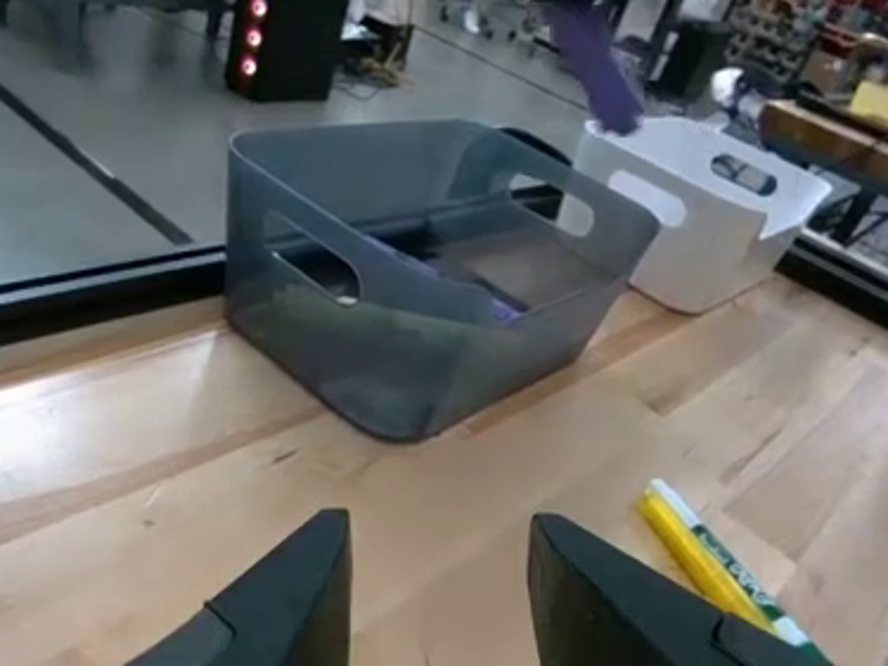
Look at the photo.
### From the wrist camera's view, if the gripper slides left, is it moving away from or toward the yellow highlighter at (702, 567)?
Away from

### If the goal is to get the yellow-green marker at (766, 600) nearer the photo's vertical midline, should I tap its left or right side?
Right

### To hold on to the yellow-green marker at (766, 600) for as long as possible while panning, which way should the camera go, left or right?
Right

